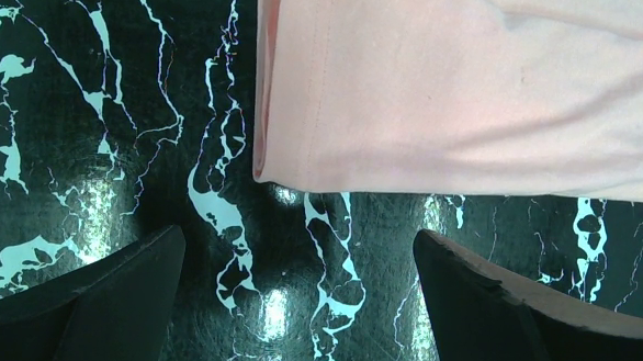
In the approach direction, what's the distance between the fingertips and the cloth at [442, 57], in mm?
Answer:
112 mm
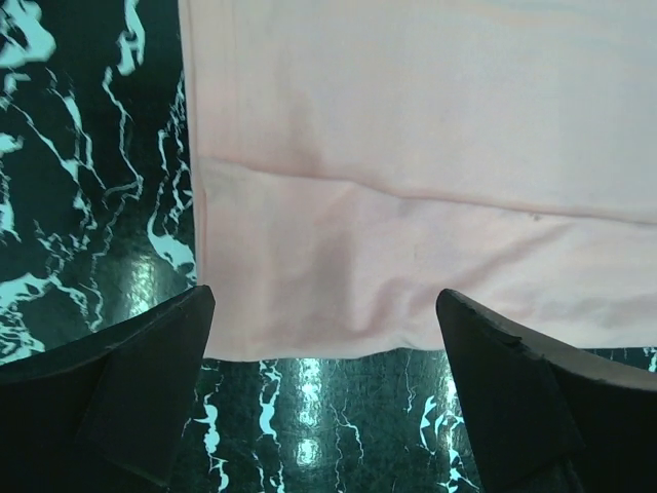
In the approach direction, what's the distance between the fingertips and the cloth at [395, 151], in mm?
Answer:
134 mm
